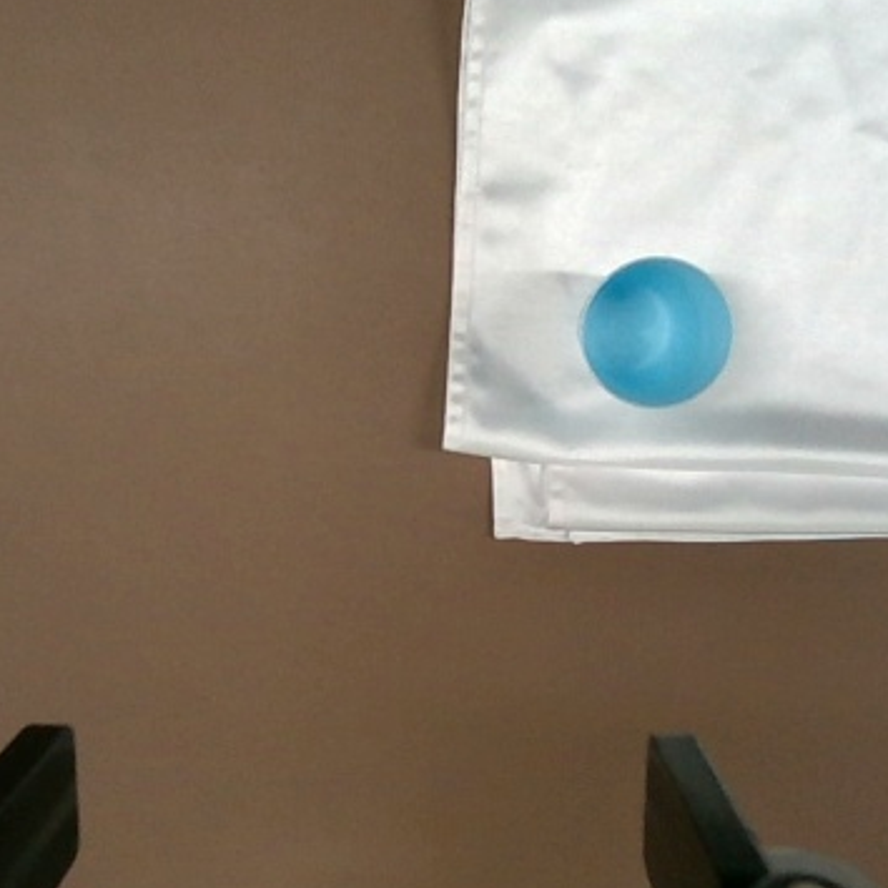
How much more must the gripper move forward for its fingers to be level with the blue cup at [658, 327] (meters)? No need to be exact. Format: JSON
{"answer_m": 0.31}

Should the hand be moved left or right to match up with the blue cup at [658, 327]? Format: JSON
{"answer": "right"}

